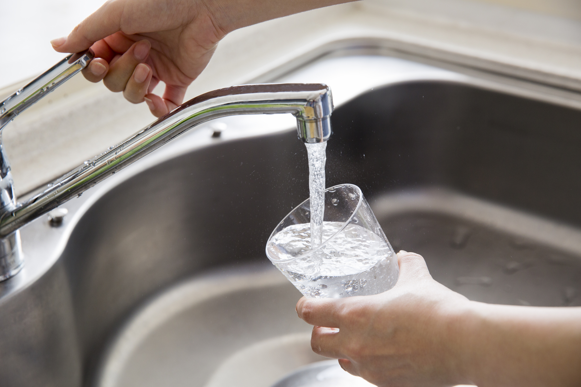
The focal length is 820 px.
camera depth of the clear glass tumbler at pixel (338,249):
20.2 inches.
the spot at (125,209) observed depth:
27.3 inches.
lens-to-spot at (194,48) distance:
25.8 inches.
